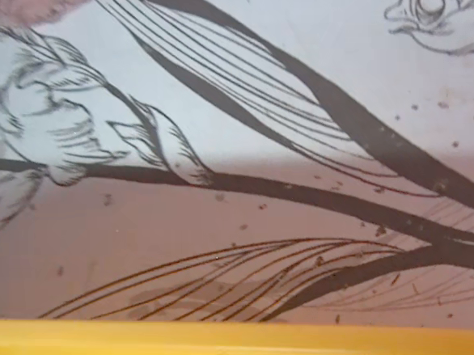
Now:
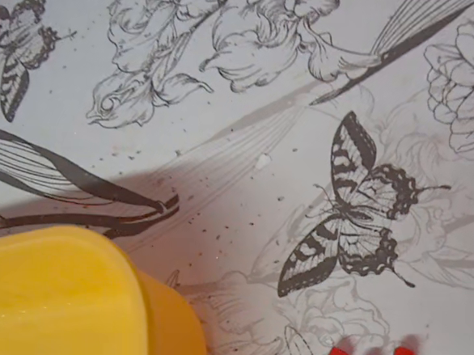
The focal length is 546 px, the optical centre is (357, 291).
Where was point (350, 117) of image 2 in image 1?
out of view
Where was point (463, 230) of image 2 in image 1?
out of view
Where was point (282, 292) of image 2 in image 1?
out of view
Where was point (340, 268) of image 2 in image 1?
out of view
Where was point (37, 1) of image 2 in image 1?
out of view
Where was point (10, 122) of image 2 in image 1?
out of view
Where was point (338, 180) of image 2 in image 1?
out of view
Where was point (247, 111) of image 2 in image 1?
out of view
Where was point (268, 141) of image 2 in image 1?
out of view
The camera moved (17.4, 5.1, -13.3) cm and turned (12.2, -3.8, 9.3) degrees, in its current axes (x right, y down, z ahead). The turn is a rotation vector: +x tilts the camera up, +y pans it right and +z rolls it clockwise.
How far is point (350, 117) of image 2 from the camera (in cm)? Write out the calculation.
Same point in image 1: out of view, so can't triangulate
Estimated depth ≈ 27.3 cm
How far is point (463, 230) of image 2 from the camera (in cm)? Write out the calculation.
Same point in image 1: out of view, so can't triangulate
Estimated depth ≈ 24.5 cm
